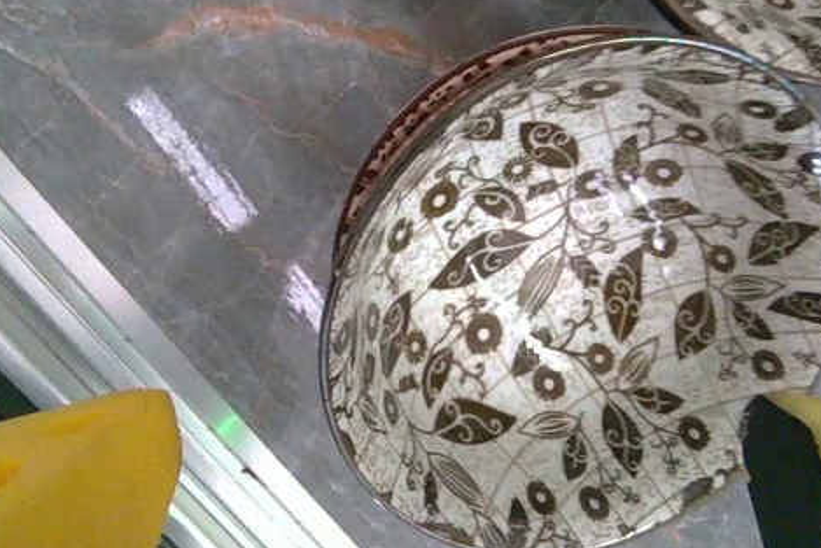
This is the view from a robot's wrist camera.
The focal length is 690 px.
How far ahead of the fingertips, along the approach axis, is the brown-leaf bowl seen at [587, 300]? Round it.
About 9 cm.
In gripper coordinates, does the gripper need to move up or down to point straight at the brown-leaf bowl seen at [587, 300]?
Down.
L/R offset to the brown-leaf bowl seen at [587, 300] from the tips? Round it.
Right 4 cm.
